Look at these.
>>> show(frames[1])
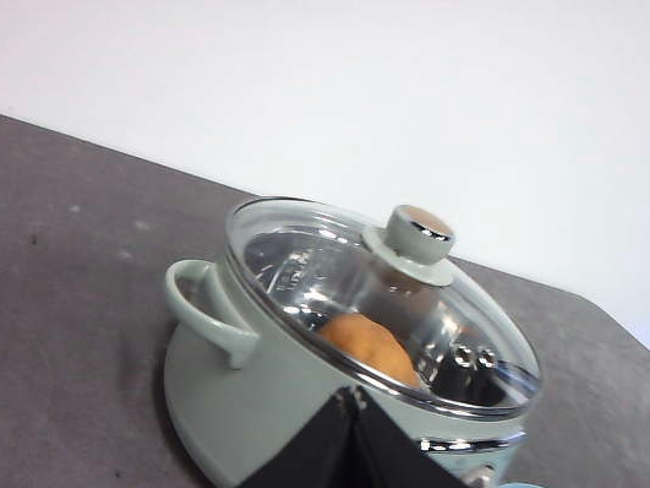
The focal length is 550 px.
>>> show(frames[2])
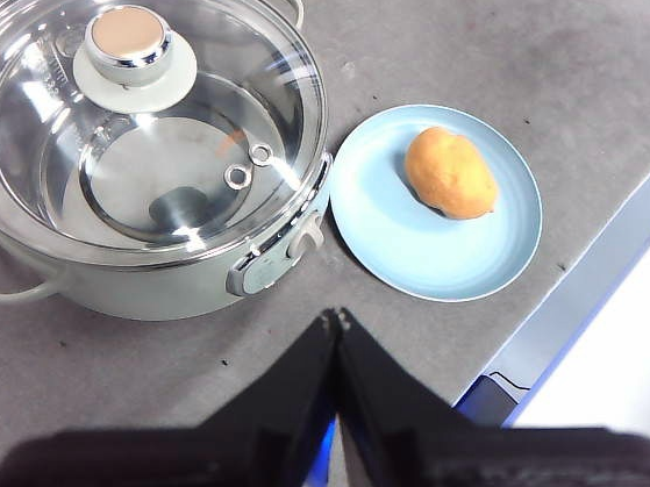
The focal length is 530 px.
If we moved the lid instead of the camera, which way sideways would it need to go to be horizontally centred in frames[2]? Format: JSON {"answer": "right"}
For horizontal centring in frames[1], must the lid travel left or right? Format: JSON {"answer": "left"}
